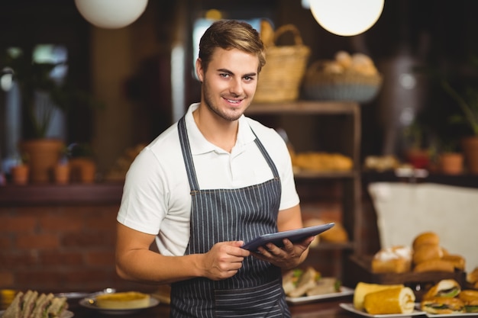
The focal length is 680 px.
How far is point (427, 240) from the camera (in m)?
2.641
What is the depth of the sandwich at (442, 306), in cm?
228.9
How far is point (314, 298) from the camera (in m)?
2.521
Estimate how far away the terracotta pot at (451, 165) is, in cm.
434.8
